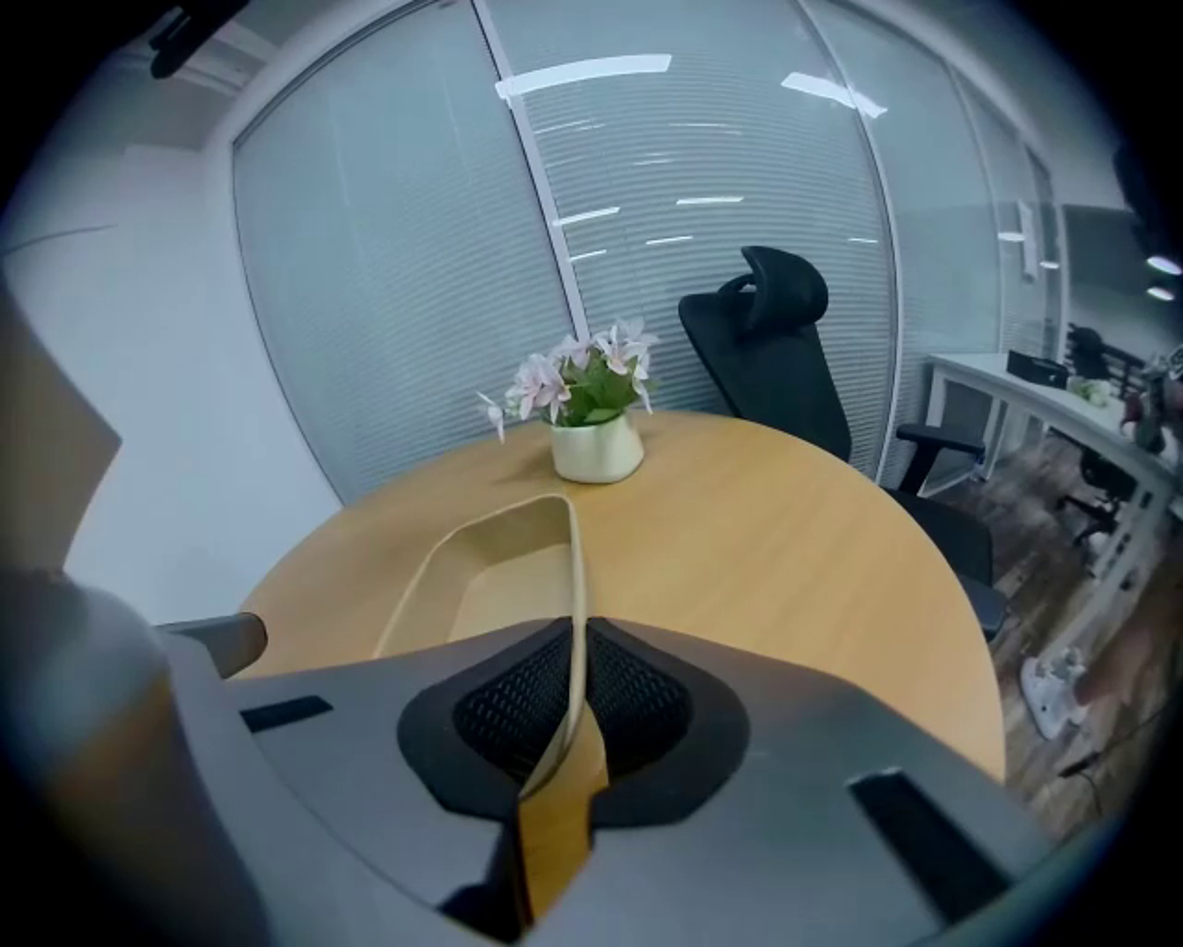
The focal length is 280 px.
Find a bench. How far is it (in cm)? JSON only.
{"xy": [795, 537], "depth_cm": 19.8}
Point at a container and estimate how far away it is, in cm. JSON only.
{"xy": [485, 589], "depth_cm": 17.3}
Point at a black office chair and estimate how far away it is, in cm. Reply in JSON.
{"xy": [777, 343], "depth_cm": 50.2}
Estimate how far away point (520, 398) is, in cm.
32.8
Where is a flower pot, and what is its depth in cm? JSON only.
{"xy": [596, 444], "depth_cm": 33.0}
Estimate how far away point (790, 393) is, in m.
0.50
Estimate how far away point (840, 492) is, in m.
0.22
